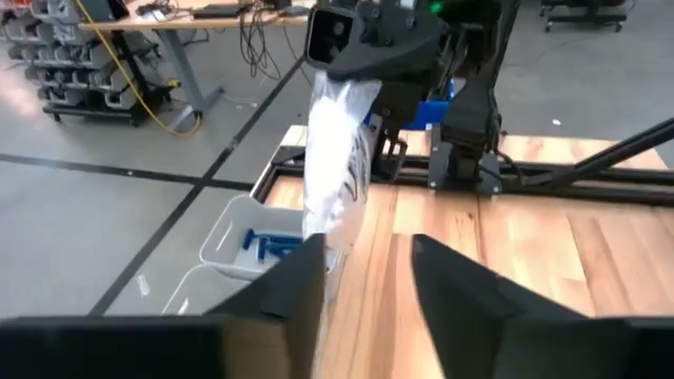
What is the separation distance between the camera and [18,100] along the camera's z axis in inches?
123.14

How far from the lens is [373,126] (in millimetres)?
260

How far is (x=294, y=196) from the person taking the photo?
65.7cm

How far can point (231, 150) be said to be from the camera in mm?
2258

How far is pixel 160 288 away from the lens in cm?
150.7

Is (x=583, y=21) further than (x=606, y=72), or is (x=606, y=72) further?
(x=583, y=21)

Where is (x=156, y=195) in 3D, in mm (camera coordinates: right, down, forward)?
(-1076, 15, 1990)

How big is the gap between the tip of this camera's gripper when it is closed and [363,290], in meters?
0.406

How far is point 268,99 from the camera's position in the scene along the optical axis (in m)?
2.733

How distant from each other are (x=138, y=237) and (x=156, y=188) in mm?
384

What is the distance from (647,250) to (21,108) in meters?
4.219

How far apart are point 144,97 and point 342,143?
2.996 meters

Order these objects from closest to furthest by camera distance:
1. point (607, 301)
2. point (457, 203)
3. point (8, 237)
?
point (607, 301) < point (457, 203) < point (8, 237)

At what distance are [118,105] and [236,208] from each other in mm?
2510

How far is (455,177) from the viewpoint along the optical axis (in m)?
0.613

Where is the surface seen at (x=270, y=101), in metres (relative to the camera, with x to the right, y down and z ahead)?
(-0.552, -0.722, 2.700)

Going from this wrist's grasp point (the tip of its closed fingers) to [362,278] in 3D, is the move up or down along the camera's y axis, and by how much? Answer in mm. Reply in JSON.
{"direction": "down", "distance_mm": 109}

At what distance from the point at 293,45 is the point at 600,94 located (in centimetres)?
268.3

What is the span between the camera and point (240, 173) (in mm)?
2070

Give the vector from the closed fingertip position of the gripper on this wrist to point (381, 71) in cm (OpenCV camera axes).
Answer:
(1.3, -8.6, 7.8)

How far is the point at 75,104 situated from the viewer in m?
2.630

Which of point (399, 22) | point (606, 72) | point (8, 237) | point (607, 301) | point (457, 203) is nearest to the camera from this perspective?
point (399, 22)

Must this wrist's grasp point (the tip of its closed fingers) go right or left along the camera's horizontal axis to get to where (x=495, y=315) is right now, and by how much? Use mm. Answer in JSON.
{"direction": "right", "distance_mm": 17}

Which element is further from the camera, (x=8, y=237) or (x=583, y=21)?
(x=583, y=21)

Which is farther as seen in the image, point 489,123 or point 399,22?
point 489,123

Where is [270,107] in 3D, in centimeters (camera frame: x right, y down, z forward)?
(-53.8, -65.5, 263.1)

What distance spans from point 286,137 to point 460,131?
425 millimetres
